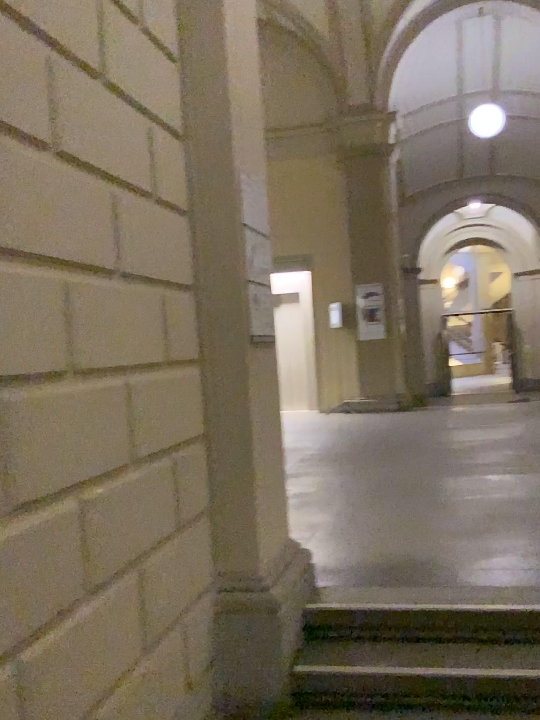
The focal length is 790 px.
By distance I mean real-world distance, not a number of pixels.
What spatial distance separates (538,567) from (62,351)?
2635mm

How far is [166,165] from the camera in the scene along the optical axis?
2.82m

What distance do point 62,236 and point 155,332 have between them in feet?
2.21

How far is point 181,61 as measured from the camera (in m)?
2.97

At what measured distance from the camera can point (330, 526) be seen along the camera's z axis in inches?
184

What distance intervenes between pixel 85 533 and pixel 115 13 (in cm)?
155

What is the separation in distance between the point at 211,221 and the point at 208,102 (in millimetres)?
462

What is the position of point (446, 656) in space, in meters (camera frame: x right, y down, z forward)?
(0.69, 1.17, 3.06)

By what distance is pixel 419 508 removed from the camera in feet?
16.0

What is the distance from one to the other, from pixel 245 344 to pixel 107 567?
129 centimetres

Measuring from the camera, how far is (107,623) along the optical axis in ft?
7.03

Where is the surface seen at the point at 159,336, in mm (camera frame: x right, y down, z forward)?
(-371, -78, 2684)

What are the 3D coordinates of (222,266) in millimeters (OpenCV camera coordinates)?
(-188, -376, 3186)

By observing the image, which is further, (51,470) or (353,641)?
(353,641)

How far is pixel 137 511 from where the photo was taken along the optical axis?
94.6 inches

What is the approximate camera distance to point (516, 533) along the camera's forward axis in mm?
4197

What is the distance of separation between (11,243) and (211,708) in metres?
1.94

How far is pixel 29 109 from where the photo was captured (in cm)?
189

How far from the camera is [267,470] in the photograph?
10.8 ft

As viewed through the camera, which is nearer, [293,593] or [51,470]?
[51,470]
